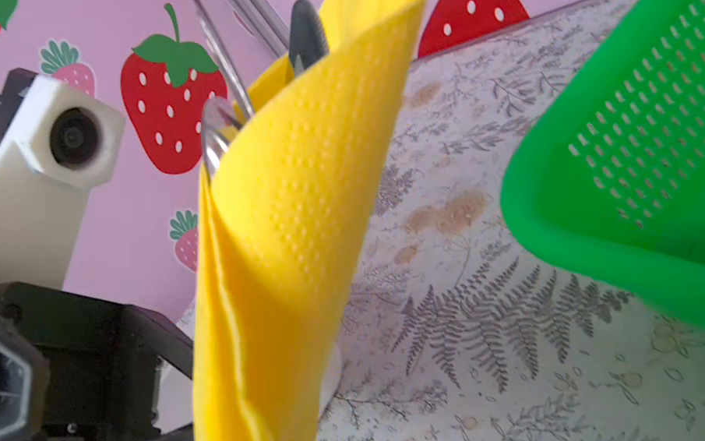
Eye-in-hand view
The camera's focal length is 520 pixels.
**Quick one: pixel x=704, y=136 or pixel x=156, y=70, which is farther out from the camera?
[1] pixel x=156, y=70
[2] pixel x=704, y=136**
1

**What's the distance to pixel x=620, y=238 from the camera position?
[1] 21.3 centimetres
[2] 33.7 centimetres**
2

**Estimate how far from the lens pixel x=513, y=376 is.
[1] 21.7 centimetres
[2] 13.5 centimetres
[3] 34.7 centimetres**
3

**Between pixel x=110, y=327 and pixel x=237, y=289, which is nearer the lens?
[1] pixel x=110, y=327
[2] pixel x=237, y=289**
2

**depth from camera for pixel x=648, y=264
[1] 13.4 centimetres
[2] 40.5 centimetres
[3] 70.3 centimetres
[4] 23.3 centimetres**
4

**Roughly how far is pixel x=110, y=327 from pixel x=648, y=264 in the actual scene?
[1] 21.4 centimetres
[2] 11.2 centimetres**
1

